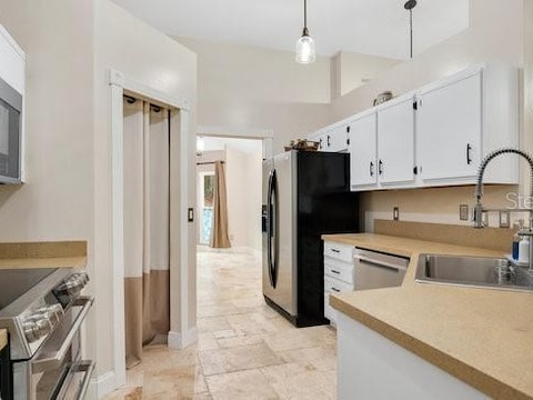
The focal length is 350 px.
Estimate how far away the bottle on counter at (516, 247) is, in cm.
160.3
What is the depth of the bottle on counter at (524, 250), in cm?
153.6
